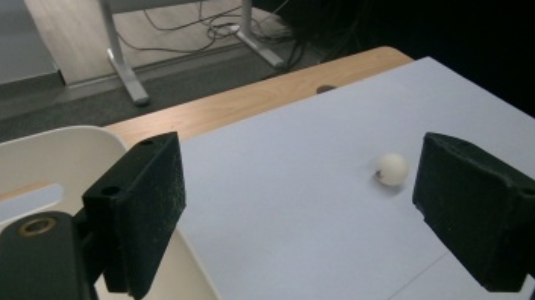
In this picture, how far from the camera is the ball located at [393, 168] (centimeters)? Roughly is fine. 39
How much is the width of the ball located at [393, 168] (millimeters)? 39
